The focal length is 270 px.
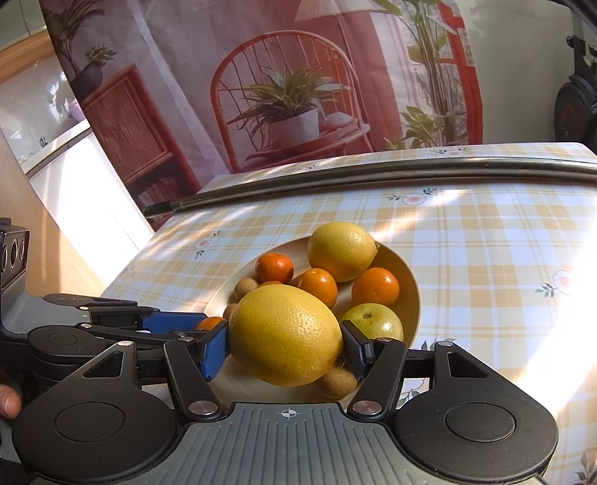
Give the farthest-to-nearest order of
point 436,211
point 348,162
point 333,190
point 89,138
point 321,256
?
point 89,138, point 348,162, point 333,190, point 436,211, point 321,256

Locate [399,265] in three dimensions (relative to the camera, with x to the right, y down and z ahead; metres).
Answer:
(0.097, 0.004, 0.223)

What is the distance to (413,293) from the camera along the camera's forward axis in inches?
7.75

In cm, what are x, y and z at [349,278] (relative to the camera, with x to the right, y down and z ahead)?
(5.6, 1.5, 23.9)

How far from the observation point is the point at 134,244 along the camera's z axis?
1269 mm

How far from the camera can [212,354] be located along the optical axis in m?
0.101

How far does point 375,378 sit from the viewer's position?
2.69 inches

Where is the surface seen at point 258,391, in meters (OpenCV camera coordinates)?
(-0.021, 0.102, 0.200)

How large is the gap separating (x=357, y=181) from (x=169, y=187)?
0.568 meters

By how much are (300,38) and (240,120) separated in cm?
28.4

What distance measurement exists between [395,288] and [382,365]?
14.1 cm

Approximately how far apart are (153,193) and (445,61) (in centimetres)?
101.8

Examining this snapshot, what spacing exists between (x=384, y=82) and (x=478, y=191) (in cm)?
57.8

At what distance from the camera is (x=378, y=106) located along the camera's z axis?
0.712 metres

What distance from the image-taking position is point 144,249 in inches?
20.53

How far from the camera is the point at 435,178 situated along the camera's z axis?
0.338 meters

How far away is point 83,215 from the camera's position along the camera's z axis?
1.015m

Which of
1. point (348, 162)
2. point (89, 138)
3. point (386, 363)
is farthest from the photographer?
point (89, 138)

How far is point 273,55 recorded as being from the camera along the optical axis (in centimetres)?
58.2

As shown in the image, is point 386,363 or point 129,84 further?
point 129,84

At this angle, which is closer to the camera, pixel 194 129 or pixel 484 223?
pixel 484 223

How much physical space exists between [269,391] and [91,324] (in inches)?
5.46

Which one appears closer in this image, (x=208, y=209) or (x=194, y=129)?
(x=208, y=209)
